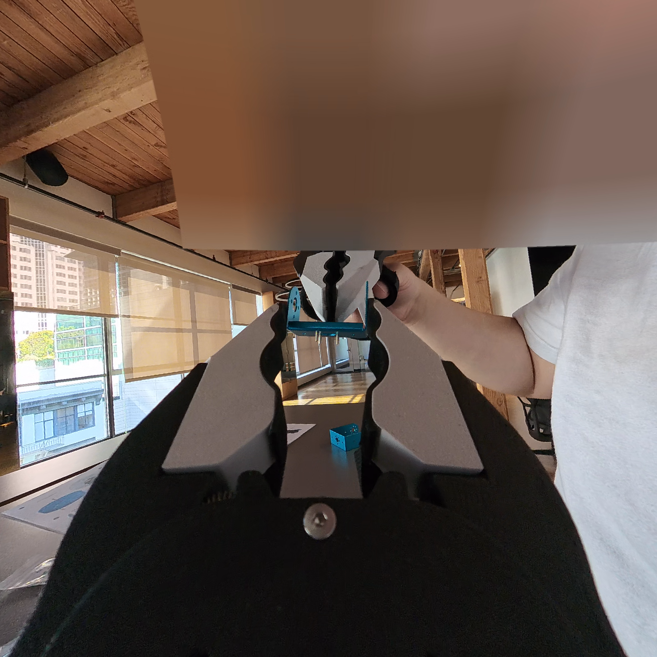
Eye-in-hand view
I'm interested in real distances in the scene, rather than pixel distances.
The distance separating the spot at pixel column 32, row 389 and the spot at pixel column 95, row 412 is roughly 0.72 metres.
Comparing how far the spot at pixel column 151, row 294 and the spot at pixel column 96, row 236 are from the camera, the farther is the spot at pixel column 151, row 294.
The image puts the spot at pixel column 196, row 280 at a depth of 4.96 metres.
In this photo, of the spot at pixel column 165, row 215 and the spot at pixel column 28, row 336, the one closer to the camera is the spot at pixel column 28, row 336.
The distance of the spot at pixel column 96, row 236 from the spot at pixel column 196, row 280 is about 1.72 metres.
